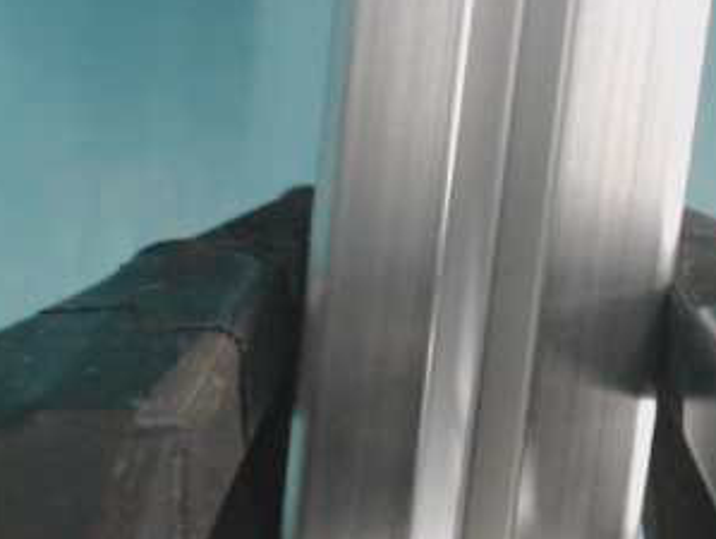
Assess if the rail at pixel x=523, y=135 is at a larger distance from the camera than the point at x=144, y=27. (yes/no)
No
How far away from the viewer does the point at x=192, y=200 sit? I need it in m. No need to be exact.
Looks like 0.30 m.
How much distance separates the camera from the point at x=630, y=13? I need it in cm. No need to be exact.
About 12 cm.
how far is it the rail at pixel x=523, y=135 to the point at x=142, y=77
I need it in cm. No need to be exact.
Roughly 18 cm.
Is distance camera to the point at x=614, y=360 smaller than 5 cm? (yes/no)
No
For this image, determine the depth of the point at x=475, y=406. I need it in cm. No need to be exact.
Approximately 13 cm.
